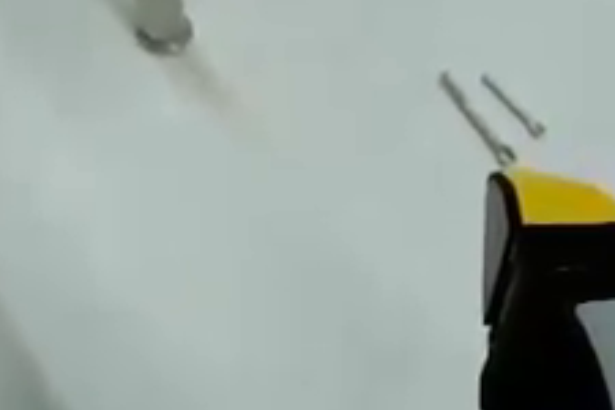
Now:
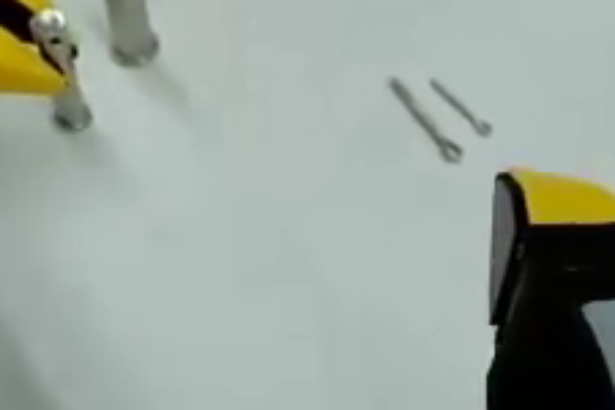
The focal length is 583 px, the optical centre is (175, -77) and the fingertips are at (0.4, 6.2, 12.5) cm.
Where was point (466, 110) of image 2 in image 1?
[520, 111]
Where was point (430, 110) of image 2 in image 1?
[482, 110]
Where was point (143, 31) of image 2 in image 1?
[176, 17]
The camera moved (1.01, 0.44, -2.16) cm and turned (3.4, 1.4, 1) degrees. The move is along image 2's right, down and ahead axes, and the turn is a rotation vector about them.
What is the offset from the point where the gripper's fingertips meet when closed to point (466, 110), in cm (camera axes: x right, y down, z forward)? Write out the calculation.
Same point in image 1: (520, 111)
Lens distortion: too large to triangulate
Estimated depth ≈ 22.6 cm
Right of the camera ≈ 12.9 cm
Down from the camera ≈ 8.3 cm
From the fingertips = (right, down, depth) − fingertips = (12.9, 8.3, 22.6) − (0.4, 6.2, 12.5) = (12.5, 2.1, 10.1) cm
Between the fingers? no
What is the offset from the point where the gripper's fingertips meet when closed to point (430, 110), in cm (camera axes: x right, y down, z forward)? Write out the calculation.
Same point in image 1: (482, 110)
Lens distortion: too large to triangulate
Estimated depth ≈ 23.1 cm
Right of the camera ≈ 11.3 cm
Down from the camera ≈ 8.3 cm
From the fingertips = (right, down, depth) − fingertips = (11.3, 8.3, 23.1) − (0.4, 6.2, 12.5) = (10.9, 2.1, 10.6) cm
Between the fingers? no
